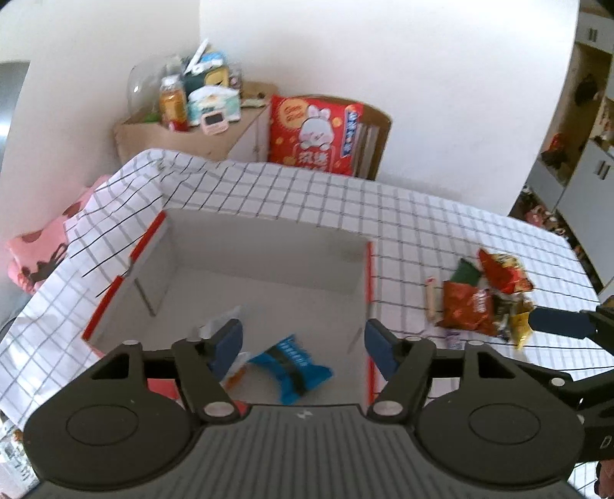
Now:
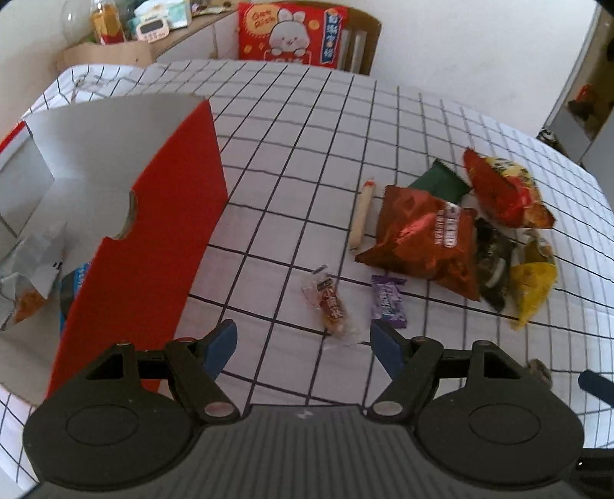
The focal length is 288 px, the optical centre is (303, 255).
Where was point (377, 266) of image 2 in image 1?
[446, 327]
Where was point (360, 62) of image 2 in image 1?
[372, 155]
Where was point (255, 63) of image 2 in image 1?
[321, 175]
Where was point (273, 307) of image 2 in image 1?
hidden
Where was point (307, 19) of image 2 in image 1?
[332, 116]
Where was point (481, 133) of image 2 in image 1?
[483, 228]
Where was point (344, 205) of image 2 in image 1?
[419, 294]
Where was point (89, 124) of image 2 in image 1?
[254, 235]
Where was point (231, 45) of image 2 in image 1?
[266, 136]
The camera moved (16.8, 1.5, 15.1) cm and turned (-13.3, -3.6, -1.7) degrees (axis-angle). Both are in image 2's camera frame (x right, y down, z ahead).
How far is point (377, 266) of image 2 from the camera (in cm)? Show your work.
Match in image 1: (446, 327)
Lens distortion: too large to triangulate
Depth by eye ≈ 21.6 cm
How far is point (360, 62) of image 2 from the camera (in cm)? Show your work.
Match in image 1: (372, 155)
Lens distortion: too large to triangulate
Depth by eye ≈ 81.0 cm
